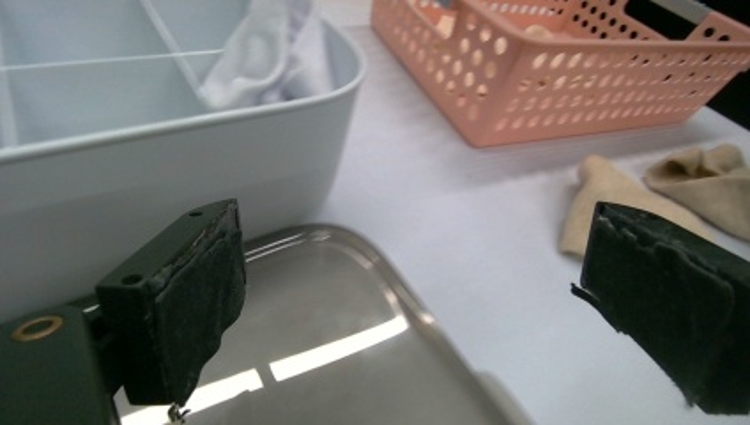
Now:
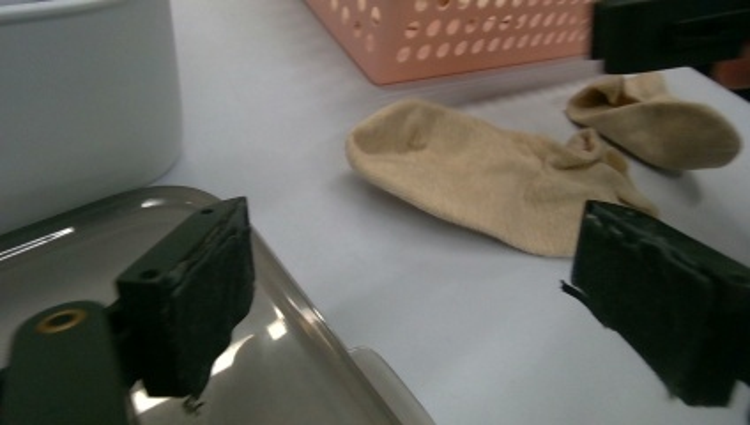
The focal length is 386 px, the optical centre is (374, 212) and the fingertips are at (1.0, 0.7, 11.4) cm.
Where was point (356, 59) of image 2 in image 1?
[456, 124]
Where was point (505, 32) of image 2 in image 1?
[589, 107]
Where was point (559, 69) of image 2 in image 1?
[638, 139]
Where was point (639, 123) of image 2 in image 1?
[719, 194]
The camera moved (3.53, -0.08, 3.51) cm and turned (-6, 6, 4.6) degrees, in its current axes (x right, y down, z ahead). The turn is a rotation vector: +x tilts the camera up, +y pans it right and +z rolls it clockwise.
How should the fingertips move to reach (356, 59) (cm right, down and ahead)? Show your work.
Same point in image 1: (456, 124)
Lens distortion: small
Corrected for the turn = (456, 124) rotated by (6, -6, -4.6) degrees = (407, 77)
Shift in x = 407 - 356 = 51 px
Pixels from centre = 407 - 374 = 33 px
Depth = (focal length · move right - pixels from centre · move ahead) / shift = (386 · 3.53 - 33 · 3.51) / 51 = (1362.58 - 115.83) / 51 = 1246.75 / 51 = 24.4 cm
Right of the camera = (x - centre x) · depth / focal length = (356 - 374) · 24.4 / 386 = -1.1 cm
Down from the camera = (y - centre y) · depth / focal length = (59 - 212) · 24.4 / 386 = -9.7 cm
From the fingertips = (right, down, depth) - fingertips = (-1.1, -9.7, 24.4) - (1.0, 0.7, 11.4) = (-2.1, -10.4, 13.0) cm
Between the fingers? no
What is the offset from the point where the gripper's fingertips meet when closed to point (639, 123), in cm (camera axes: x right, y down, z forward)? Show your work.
Same point in image 1: (719, 194)
Lens distortion: small, but the parallax is too slight for a reliable depth
Depth by eye ≈ 24.2 cm
Right of the camera ≈ 16.8 cm
Down from the camera ≈ -5.7 cm
From the fingertips = (right, down, depth) - fingertips = (16.8, -5.7, 24.2) - (1.0, 0.7, 11.4) = (15.8, -6.4, 12.8) cm
Between the fingers? no
